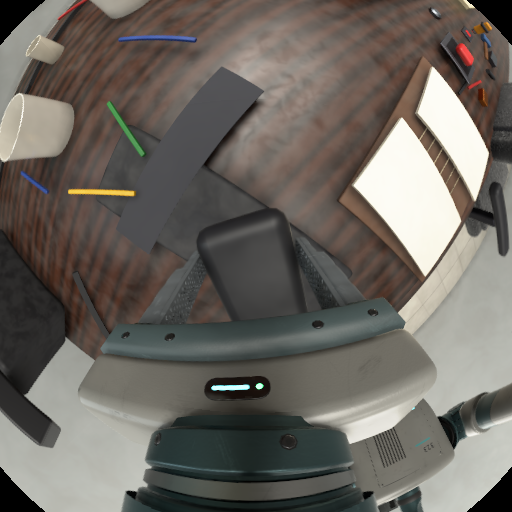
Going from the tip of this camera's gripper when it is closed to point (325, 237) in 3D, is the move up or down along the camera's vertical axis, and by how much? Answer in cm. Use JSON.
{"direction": "up", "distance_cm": 2.8}

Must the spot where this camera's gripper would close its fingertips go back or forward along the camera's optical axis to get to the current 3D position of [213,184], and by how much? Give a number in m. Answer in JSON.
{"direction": "forward", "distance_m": 0.048}

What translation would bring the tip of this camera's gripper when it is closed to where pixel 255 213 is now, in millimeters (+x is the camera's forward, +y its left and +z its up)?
(-37, -5, 35)

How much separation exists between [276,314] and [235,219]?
0.11 metres

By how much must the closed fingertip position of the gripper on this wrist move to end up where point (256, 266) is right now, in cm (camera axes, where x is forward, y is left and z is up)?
(-3.0, -0.6, -1.1)

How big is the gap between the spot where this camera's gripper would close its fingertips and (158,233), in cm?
16.2

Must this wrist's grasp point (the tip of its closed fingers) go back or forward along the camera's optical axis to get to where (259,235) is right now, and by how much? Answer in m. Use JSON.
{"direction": "back", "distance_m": 0.042}

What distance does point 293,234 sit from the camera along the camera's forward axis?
286mm

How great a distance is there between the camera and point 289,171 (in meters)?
0.27

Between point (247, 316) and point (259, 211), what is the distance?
0.11 m

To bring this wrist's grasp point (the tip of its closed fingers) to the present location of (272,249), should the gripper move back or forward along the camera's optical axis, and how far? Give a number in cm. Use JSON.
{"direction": "back", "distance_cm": 3.6}

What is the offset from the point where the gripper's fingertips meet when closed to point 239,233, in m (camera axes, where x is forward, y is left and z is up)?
(-0.042, 0.008, 0.017)

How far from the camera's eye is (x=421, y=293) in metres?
1.32

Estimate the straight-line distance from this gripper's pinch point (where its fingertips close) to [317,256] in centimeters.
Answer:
7.9

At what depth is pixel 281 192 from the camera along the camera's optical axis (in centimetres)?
28.4

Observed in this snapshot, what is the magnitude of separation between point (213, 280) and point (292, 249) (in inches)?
3.16

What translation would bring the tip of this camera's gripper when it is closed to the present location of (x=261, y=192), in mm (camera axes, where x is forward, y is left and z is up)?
(75, -14, 91)

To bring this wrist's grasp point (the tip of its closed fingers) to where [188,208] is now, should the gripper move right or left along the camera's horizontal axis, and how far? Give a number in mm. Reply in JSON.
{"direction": "left", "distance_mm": 90}

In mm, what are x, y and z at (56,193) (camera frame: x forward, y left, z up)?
(256, 422, 132)

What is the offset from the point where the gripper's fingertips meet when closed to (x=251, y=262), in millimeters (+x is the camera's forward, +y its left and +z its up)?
(-32, -2, -8)
